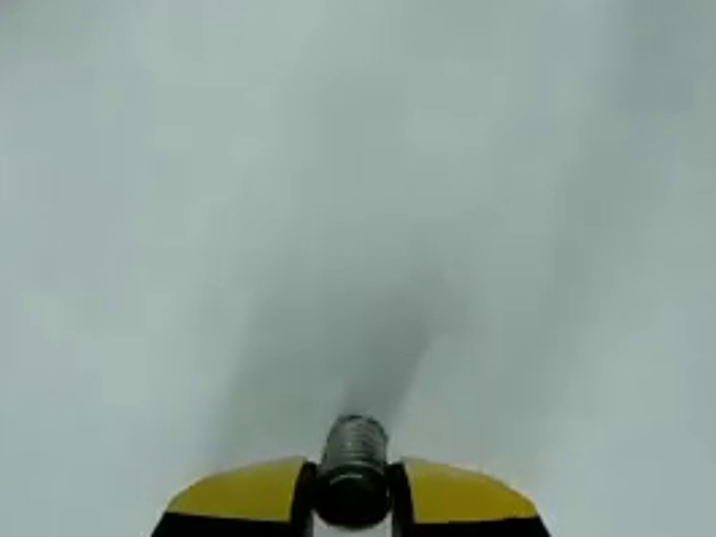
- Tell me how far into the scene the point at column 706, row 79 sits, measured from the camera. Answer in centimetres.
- About 17.1 cm from the camera.
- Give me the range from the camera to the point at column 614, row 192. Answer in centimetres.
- 16.7 cm.
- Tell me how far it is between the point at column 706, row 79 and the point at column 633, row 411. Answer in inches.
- 4.7 in
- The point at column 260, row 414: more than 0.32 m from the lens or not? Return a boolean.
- false
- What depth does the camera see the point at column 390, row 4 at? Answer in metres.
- Somewhere near 0.174 m.
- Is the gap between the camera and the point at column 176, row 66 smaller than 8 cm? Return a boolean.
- false
